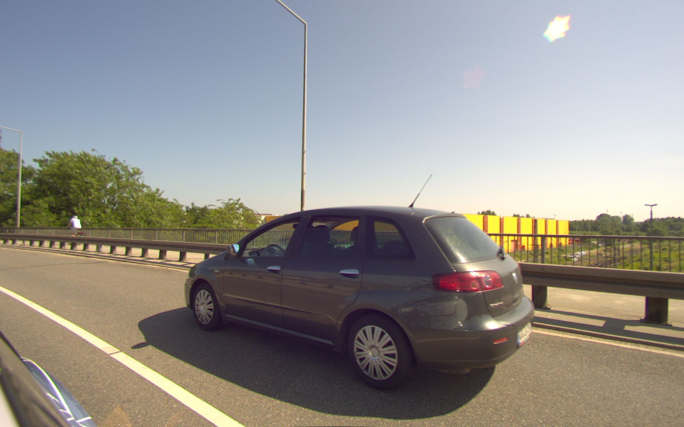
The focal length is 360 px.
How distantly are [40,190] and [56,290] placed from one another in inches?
1229

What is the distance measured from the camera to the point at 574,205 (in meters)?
2.67

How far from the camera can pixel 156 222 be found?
35.9 m

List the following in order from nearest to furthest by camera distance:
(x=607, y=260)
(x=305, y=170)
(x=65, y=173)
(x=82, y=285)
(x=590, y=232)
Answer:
(x=607, y=260), (x=590, y=232), (x=82, y=285), (x=305, y=170), (x=65, y=173)

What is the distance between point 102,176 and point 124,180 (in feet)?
11.2

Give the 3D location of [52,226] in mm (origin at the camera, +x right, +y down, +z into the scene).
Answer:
(-23303, 1089, 29144)

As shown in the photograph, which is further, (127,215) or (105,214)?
(127,215)

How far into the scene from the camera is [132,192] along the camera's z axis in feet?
117

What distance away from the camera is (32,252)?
17.7m

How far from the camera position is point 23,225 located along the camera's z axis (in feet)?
109

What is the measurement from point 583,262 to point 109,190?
4203 cm

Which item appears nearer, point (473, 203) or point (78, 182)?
point (473, 203)

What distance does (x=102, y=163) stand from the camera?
1358 inches

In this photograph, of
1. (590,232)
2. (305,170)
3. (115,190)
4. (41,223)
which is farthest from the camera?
(115,190)

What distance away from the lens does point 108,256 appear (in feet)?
47.0

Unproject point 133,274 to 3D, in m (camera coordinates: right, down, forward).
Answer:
(-5.73, 1.70, 9.99)

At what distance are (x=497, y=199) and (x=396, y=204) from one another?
876mm

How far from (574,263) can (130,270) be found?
38.6 feet

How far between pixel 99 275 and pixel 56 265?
3993mm

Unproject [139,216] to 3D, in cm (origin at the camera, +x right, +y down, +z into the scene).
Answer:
(-1900, 36, 3427)

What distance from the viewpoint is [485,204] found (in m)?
2.70

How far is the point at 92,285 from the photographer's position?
8.15 m

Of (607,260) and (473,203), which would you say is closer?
(607,260)
